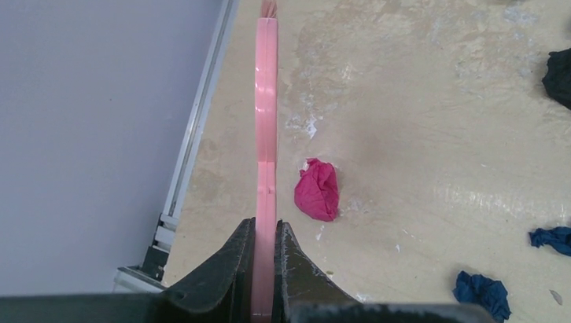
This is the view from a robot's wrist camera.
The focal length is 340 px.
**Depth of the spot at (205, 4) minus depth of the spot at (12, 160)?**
Taking the spot at (12, 160) as the reference, the spot at (205, 4) is farther away by 7.5 in.

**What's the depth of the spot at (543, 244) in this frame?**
Looking through the camera, the spot at (543, 244) is about 12.5 in away.

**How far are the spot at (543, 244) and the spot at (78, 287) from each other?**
Measured in 3D, the distance from the spot at (543, 244) to the spot at (78, 287) is 20.7 in.

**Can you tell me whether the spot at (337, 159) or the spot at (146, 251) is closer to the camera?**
In the depth comparison of the spot at (337, 159) and the spot at (146, 251), the closer one is the spot at (337, 159).

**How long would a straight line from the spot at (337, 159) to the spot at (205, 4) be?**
From the spot at (337, 159) to the spot at (205, 4) it is 12.5 in.

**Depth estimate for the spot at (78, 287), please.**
The photo places the spot at (78, 287) at a depth of 16.6 in.

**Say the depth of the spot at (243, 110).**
Measured from the camera, the spot at (243, 110) is 18.1 in away.

